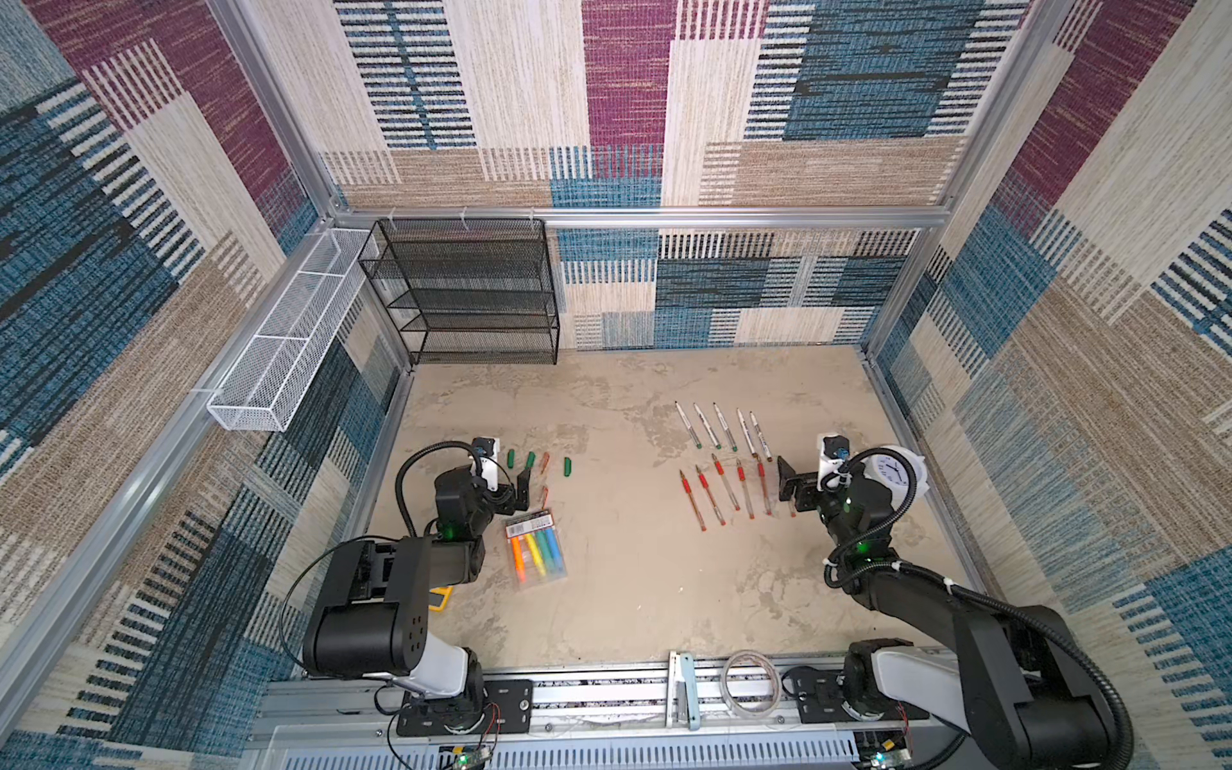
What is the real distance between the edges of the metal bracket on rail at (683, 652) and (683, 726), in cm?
9.7
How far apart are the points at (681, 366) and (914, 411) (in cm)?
53.5
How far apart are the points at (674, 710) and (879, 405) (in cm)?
79.0
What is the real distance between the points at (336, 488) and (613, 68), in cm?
91.0
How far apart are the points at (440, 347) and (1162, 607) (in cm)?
135.0
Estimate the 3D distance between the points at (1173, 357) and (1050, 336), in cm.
16.9
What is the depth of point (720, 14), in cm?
71.6
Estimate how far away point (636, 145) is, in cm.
86.5
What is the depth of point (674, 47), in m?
0.747
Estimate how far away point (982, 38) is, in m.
0.755
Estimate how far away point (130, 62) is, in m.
0.571
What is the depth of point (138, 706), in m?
0.571
